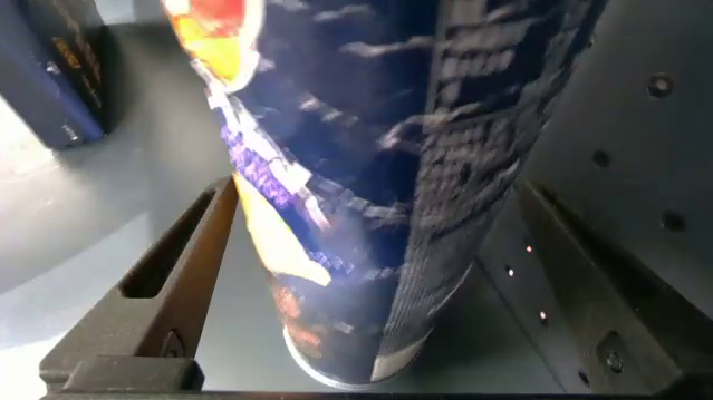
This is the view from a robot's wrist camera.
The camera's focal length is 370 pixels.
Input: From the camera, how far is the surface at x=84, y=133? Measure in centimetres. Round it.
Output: Around 23 centimetres.
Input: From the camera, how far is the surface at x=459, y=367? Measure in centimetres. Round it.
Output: Around 17 centimetres.
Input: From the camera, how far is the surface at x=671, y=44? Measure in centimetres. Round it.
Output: Around 9 centimetres.
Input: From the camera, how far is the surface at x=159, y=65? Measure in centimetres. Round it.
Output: Around 32 centimetres.
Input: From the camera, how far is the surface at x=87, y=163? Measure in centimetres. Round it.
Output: Around 25 centimetres.
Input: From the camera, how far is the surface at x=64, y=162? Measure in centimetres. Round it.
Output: Around 25 centimetres.
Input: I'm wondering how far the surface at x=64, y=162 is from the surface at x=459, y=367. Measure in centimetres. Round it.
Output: Somewhere around 28 centimetres.
